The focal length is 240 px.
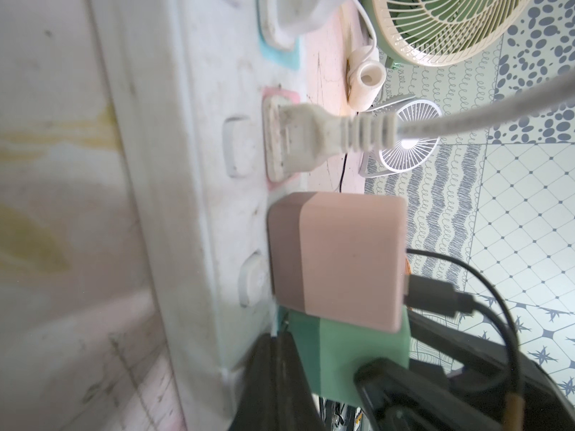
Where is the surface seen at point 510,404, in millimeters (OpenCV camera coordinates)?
(104, 83, 120)

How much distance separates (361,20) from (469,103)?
0.411 metres

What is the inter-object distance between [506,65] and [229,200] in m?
0.783

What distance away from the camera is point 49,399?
0.059 m

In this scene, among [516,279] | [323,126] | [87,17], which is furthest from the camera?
[516,279]

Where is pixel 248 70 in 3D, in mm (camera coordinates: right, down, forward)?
(-11, -37, 65)

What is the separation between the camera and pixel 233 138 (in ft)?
0.200

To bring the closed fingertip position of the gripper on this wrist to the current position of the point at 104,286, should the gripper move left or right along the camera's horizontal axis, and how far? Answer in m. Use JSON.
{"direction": "left", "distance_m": 0.048}

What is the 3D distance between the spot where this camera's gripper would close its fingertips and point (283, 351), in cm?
1.5

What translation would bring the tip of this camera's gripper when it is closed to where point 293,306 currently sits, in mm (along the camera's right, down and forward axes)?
(7, -15, 2)

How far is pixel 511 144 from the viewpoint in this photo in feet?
1.926

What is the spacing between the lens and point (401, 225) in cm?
7.6

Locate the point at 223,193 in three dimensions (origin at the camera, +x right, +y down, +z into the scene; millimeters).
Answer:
(-18, -6, 65)

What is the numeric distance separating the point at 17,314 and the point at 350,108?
0.379 m

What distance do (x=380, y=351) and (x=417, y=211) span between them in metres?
0.674

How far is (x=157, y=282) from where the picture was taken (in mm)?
77

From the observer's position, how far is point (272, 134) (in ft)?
0.260

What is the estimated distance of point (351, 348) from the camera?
0.350ft

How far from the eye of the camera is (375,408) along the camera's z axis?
0.348ft

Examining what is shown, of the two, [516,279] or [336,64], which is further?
[516,279]

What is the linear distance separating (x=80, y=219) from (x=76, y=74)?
0.107 ft

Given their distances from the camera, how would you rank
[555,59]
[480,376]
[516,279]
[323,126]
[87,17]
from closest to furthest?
[87,17] → [323,126] → [480,376] → [555,59] → [516,279]

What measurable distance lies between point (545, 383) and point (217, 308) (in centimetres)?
16.5

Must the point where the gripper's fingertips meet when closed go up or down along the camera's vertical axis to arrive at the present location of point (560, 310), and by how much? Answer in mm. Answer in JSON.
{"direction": "down", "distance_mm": 160}

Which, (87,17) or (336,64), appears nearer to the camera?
(87,17)

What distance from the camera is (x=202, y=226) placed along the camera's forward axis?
0.203 ft

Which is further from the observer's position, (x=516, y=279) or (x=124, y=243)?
(x=516, y=279)
